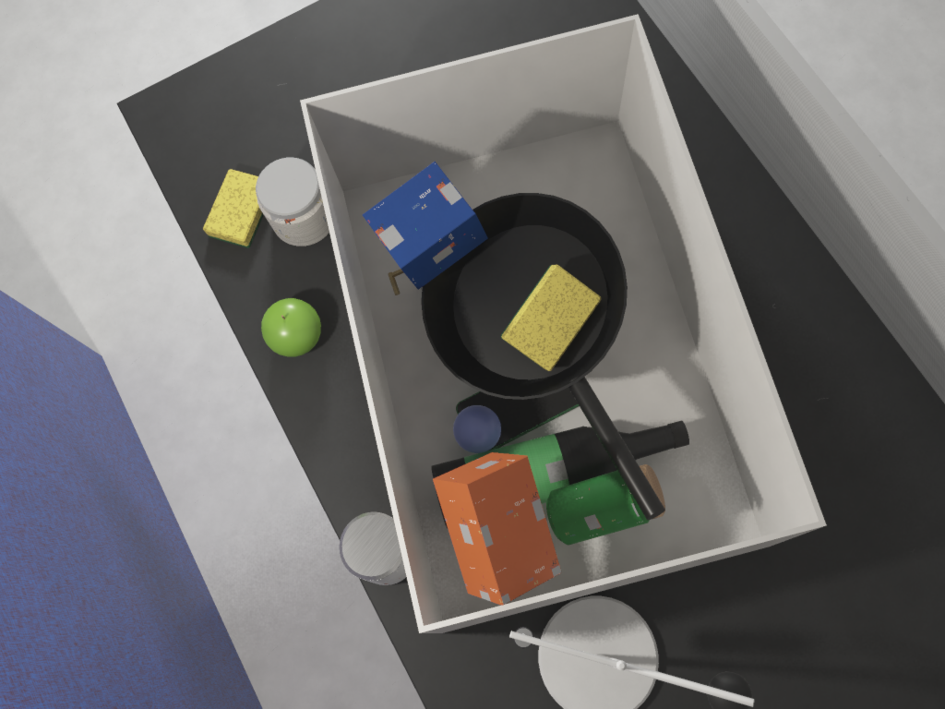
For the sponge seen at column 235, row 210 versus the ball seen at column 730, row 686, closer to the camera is the ball.
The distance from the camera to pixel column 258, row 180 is 45 inches.
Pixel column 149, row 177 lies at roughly 81 inches from the camera.
